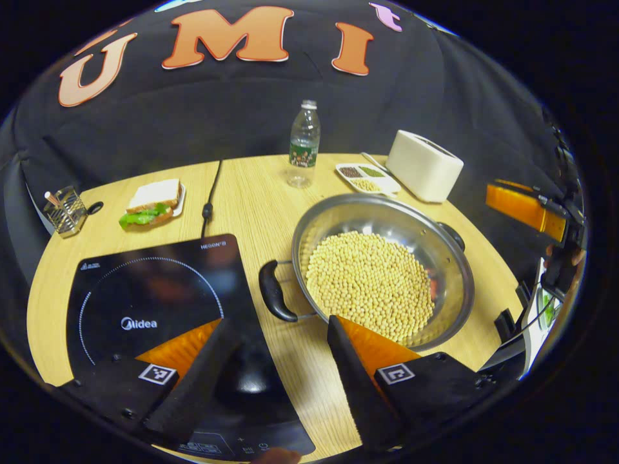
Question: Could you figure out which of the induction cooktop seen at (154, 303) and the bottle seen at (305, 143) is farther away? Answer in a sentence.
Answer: Looking at the induction cooktop seen at (154, 303) and the bottle seen at (305, 143), the one further back is the bottle.

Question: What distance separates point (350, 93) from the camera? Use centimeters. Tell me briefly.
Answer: Point (350, 93) has a depth from the camera of 49.1cm.

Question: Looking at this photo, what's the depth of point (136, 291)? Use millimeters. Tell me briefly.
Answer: The distance from the camera to point (136, 291) is 154mm.

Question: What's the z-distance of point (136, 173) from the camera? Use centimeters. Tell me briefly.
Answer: The estimated depth of point (136, 173) from the camera is 40.3cm.

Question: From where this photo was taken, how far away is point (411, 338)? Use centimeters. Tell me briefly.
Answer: The camera sees point (411, 338) at a depth of 18.3cm.

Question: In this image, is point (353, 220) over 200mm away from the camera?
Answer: Yes

